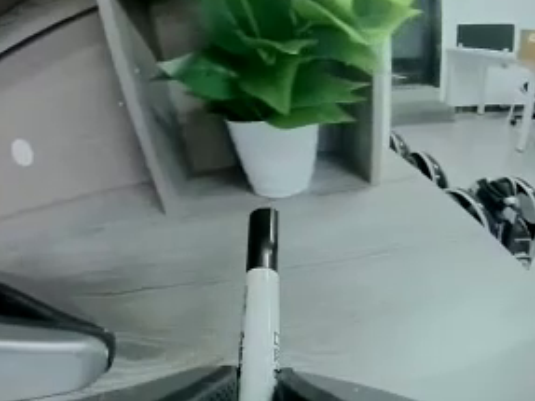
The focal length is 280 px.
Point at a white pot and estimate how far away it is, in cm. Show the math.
Location: (274, 157)
Edges: (241, 159), (314, 159)
Size in pixels = 314 - 241 = 73 px
True size: about 8.1 cm
Distance from the camera = focal length * true size / size in pixels = 280 * 8.1 / 73 = 31.1 cm
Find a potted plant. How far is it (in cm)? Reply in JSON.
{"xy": [301, 12], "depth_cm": 17.0}
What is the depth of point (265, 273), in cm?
12.6
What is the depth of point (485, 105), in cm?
259.0
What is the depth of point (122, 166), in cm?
43.0
